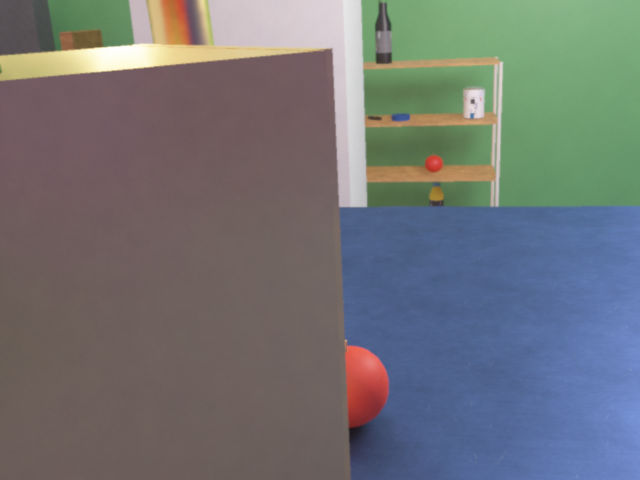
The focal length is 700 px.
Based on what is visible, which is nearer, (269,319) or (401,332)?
(269,319)

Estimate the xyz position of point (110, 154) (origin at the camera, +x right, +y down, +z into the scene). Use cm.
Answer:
(-10.3, -4.2, 34.7)

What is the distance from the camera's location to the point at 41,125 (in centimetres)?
32.4

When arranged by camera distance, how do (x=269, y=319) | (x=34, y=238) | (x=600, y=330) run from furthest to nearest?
(x=600, y=330), (x=269, y=319), (x=34, y=238)

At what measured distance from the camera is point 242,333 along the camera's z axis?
420 millimetres

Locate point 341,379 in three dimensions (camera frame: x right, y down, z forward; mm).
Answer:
(15, 96, 484)

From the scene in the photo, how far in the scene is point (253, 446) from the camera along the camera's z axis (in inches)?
17.51

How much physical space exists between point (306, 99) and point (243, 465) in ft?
0.75

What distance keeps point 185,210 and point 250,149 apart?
5.1cm

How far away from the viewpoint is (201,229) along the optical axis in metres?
0.39

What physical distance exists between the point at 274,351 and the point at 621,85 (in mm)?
2719

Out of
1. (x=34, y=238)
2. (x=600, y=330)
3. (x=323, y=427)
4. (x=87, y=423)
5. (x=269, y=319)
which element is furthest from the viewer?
(x=600, y=330)

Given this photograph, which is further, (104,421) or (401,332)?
(401,332)

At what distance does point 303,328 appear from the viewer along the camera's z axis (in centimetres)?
44.8

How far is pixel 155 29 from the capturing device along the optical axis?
68.1 centimetres

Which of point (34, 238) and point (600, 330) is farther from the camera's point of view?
point (600, 330)

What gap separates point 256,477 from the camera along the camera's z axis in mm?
452

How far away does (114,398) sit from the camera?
378 mm

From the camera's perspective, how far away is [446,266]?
0.95 meters

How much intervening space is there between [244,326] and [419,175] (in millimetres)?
2281

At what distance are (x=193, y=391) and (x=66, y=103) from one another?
17.7 cm

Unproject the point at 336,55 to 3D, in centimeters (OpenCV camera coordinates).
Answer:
(4.2, -47.3, 180.3)

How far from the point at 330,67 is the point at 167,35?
31.2cm
